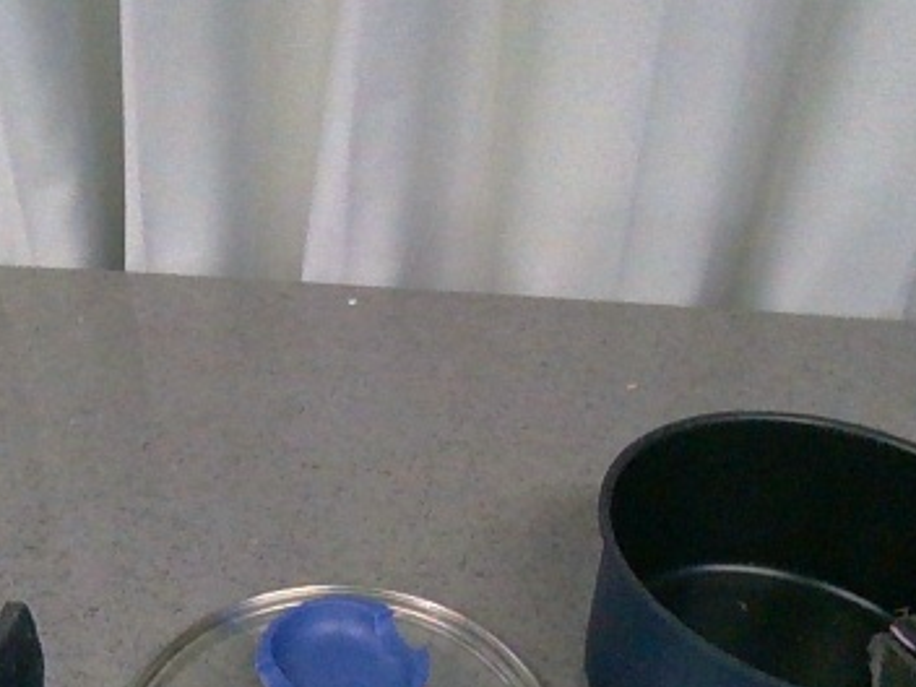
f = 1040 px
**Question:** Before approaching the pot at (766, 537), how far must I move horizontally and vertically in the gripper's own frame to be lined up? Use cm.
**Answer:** 17.8 cm to the right and 20.6 cm down

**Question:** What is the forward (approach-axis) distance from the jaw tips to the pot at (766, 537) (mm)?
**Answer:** 302 mm

